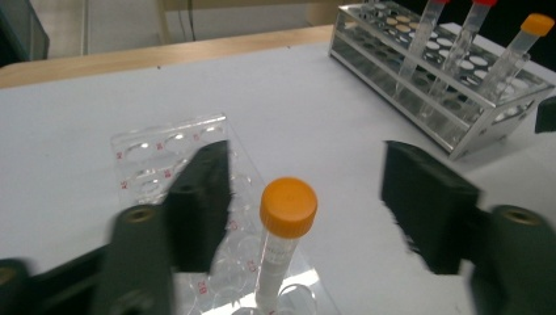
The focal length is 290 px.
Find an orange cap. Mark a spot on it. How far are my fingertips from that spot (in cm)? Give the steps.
Where the fingertips would meet: at (303, 162), depth ≈ 11.2 cm
Orange cap: at (289, 200), depth ≈ 10.3 cm
Ahead = object depth − fingertip depth = 10.3 − 11.2 = -0.9 cm
Right of the fingertips ≈ -0.6 cm
Down from the fingertips ≈ 1.3 cm
Straight-line distance = √(ahead² + right² + down²) = √((-0.9)² + (-0.6)² + 1.3²) = 1.7 cm
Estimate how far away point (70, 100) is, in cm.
31.7
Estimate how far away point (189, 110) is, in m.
0.32
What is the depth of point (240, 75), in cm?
38.5
